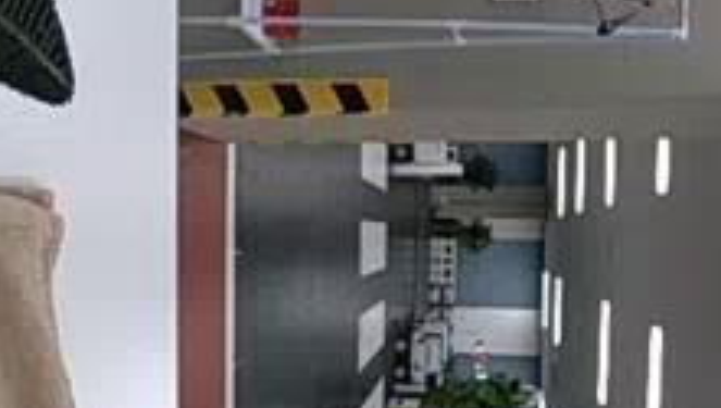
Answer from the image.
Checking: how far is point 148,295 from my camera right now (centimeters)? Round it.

55 cm from the camera.

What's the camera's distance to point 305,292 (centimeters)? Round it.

Approximately 463 cm.

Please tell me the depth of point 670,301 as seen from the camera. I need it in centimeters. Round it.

The depth is 579 cm.

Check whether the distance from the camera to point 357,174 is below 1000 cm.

yep

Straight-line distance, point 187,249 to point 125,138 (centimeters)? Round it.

It comes to 232 cm.

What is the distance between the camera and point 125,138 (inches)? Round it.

The camera is 20 in from point 125,138.

